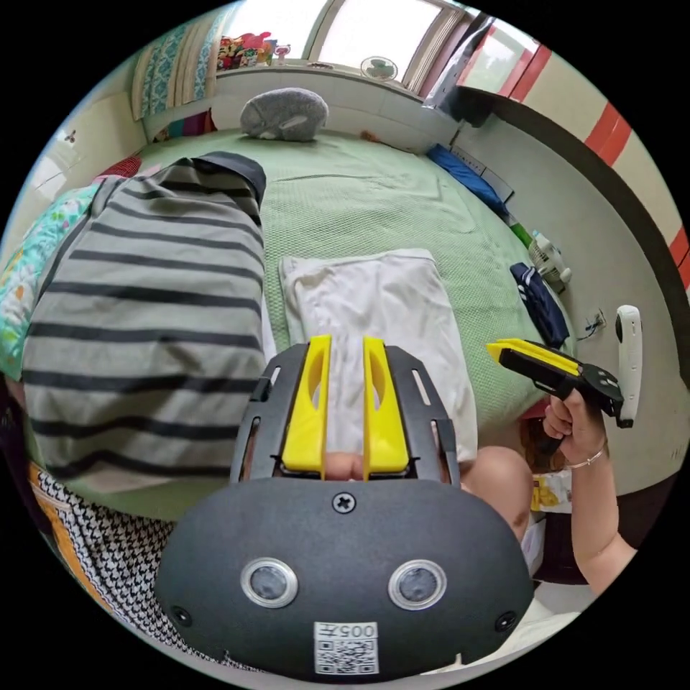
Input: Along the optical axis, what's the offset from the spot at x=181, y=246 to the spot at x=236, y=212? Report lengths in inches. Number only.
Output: 2.0
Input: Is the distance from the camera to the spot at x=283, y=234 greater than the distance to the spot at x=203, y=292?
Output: Yep.
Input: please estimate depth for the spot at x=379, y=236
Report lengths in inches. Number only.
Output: 16.0
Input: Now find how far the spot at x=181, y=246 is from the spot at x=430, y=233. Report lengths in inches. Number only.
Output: 21.6
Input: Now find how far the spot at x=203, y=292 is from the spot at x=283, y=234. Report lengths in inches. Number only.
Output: 10.0
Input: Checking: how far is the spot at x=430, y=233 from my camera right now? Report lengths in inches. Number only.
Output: 18.5
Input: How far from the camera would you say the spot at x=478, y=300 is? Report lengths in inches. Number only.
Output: 15.9
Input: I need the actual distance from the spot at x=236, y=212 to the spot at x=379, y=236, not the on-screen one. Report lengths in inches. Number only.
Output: 12.1
